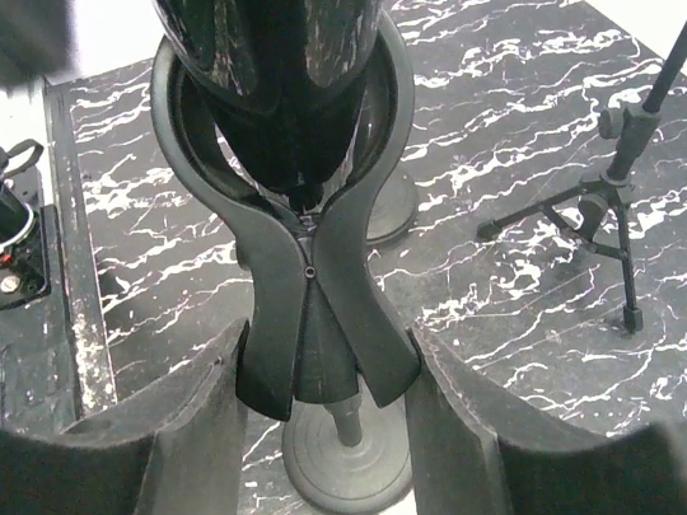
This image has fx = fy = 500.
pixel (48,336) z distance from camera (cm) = 46.8
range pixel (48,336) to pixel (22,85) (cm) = 44.8
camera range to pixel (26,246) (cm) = 52.4
